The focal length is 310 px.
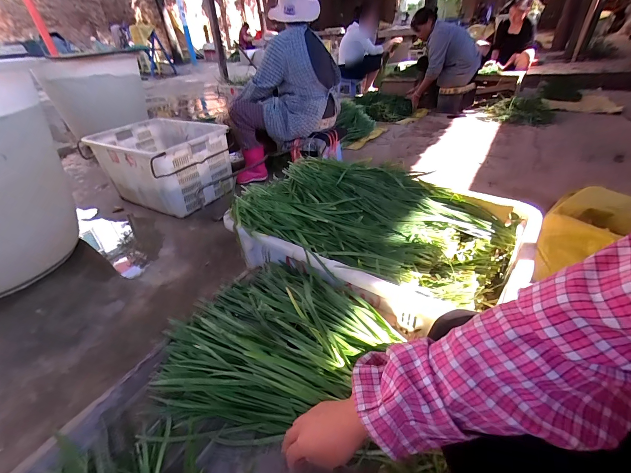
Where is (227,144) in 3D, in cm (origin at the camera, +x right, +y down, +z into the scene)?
(-45.8, -47.8, 159.5)

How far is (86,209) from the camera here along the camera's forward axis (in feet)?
5.711

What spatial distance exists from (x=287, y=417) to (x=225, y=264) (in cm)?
94.2

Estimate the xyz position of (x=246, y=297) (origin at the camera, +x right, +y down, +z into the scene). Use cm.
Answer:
(-14.5, 12.7, 64.0)

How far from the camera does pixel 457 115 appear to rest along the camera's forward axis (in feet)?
7.978

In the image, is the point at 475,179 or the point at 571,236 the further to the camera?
the point at 475,179

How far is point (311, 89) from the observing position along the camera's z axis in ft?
4.973

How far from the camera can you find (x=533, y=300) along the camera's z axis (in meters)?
0.245

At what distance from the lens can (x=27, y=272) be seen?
1210 mm

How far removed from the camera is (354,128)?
2206 millimetres

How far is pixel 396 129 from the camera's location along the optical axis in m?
2.307

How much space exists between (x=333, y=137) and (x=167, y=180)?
2.902 ft

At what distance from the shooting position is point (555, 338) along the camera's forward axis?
226mm

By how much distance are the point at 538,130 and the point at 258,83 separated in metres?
1.906

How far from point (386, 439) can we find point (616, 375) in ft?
0.608

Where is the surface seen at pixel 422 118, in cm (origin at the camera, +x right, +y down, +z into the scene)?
(85.7, -94.0, 244.6)

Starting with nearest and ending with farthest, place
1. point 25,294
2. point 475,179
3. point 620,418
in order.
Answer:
point 620,418 → point 25,294 → point 475,179

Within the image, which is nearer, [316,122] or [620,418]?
[620,418]

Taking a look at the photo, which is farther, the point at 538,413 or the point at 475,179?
the point at 475,179

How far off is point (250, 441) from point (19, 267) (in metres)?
1.321

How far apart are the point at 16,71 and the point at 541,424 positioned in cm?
160.0

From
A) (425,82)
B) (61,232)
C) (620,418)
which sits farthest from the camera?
(425,82)

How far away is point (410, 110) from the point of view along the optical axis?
8.276 feet
